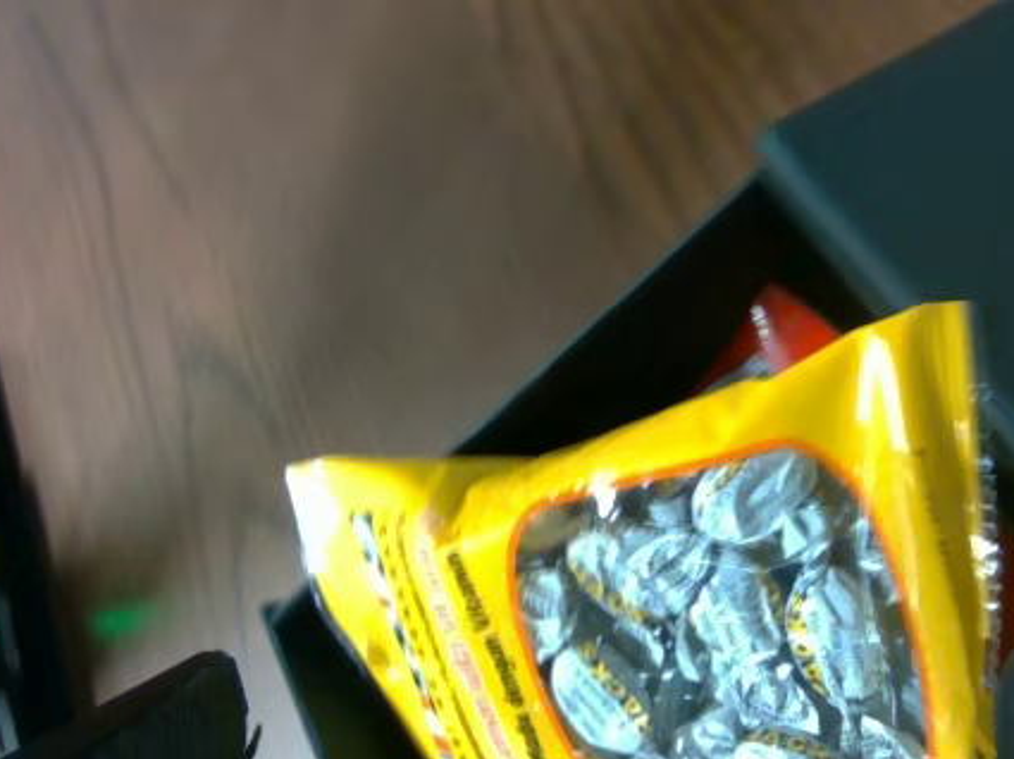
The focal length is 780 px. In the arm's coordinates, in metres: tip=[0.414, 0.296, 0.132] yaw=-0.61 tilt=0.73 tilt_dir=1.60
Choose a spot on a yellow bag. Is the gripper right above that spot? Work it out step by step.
Yellow bag: pixel (685, 633)
Spot straight below the gripper: (758, 648)
Gap right in the image ≈ -0.015 m
Gap up in the image ≈ 0.002 m
Image right, in the arm's axes = (cos(yaw), sin(yaw)) = (cos(-0.61), sin(-0.61)) = (0.820, -0.573)
Image up, in the arm's axes = (-sin(yaw), cos(yaw)) = (0.573, 0.820)
Move = gap right × image right + gap up × image up = -0.015 × (0.820, -0.573) + 0.002 × (0.573, 0.820) = (-0.011, 0.010) m
Goal = tip + move = (0.414, 0.296) + (-0.011, 0.010) = (0.403, 0.306) m
Length of the move = √((-0.011)² + 0.010²) = 0.015 m
Lined up (within 0.02 m)? 0.015 < 0.02, so yes
